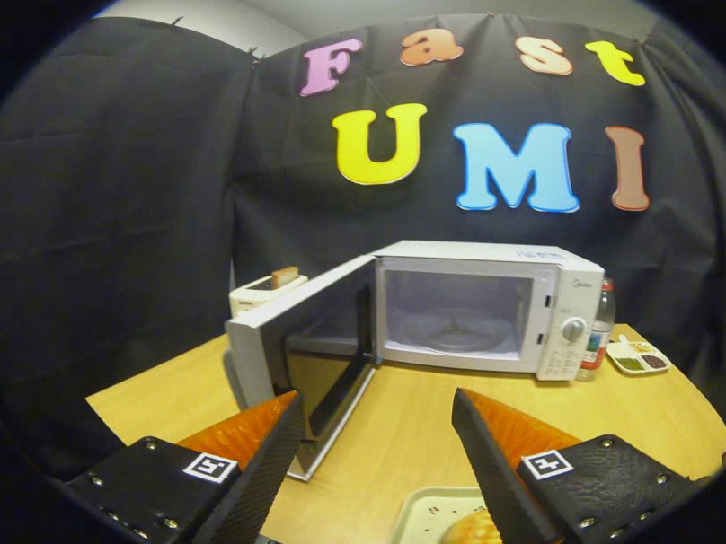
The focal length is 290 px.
Of the spot at pixel <398, 103> and the spot at pixel <486, 410>, the shallower in depth is the spot at pixel <486, 410>.
Of the spot at pixel <268, 198> and the spot at pixel <586, 244>, the shallower in depth is the spot at pixel <586, 244>.
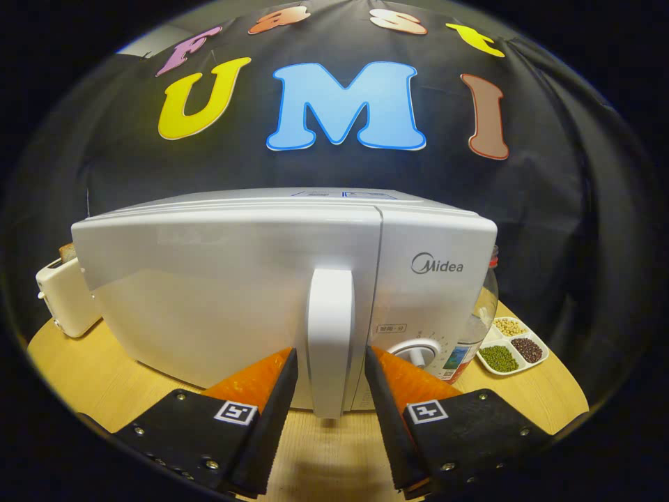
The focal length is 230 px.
Of the spot at pixel <332, 351> and the spot at pixel <424, 184>, the shallower in depth is the spot at pixel <332, 351>.
Of the spot at pixel <317, 356> and the spot at pixel <270, 100>, the shallower in depth is the spot at pixel <317, 356>.
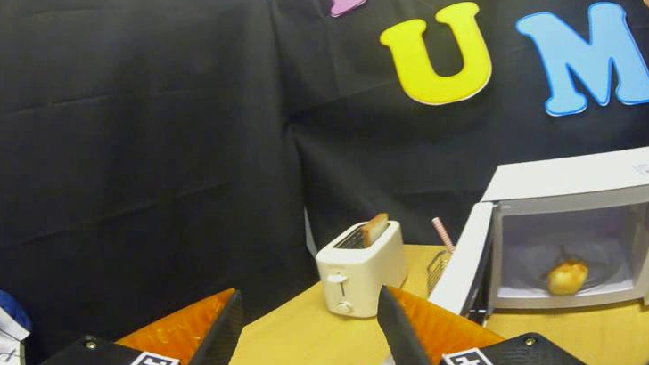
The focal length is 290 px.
Of the spot at pixel <177, 200> and the spot at pixel <157, 327>, the shallower in depth is the spot at pixel <157, 327>.
Of the spot at pixel <184, 32> and the spot at pixel <127, 303>, the shallower in depth is the spot at pixel <127, 303>.
